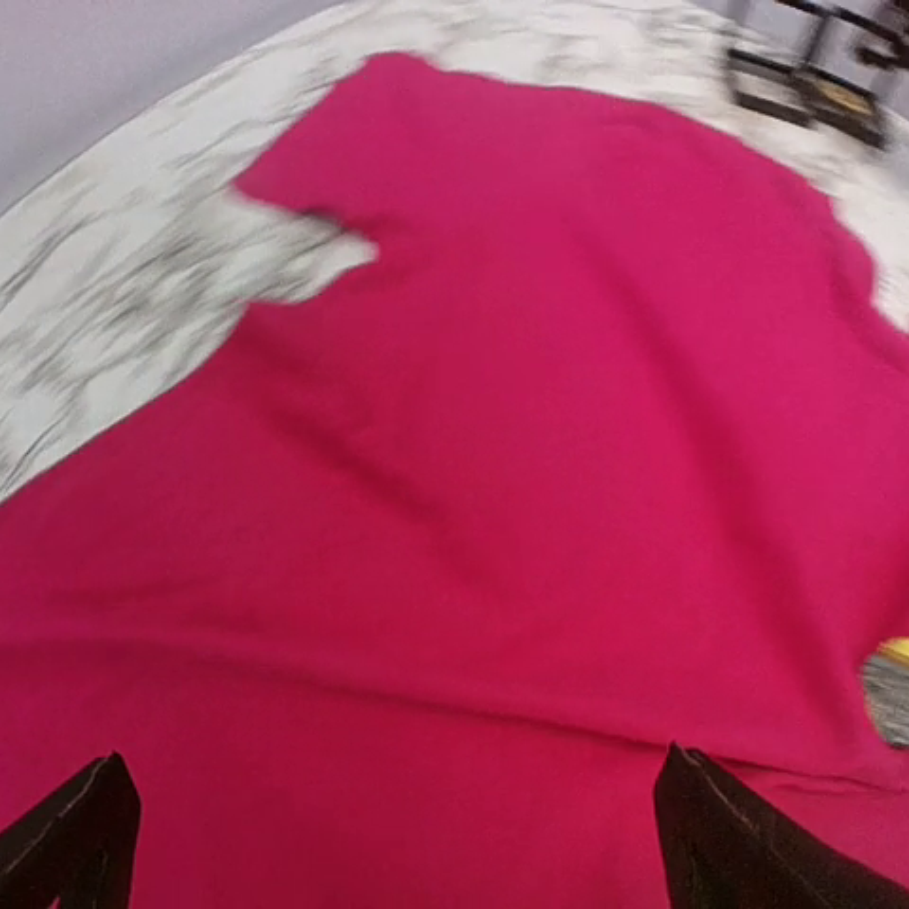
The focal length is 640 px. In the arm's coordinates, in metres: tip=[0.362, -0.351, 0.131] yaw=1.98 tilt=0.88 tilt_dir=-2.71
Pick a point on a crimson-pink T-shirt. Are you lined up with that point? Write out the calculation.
Crimson-pink T-shirt: at (591, 483)
Where the gripper would land if it went straight down: (410, 777)
Offset right in the picture ≈ 0.073 m
Offset up in the picture ≈ 0.105 m
Picture right, in the arm's axes = (cos(yaw), sin(yaw)) = (cos(1.98), sin(1.98)) = (-0.398, 0.917)
Picture up, in the arm's axes = (-sin(yaw), cos(yaw)) = (-0.917, -0.398)
Move = offset right · picture right + offset up · picture up = 0.073 · (-0.398, 0.917) + 0.105 · (-0.917, -0.398) = (-0.125, 0.025) m
Target = tip + move = (0.362, -0.351) + (-0.125, 0.025) = (0.237, -0.326) m
Distance to move = √((-0.125)² + 0.025²) = 0.127 m
Lined up (within 0.02 m)? 0.127 ≥ 0.02, so no
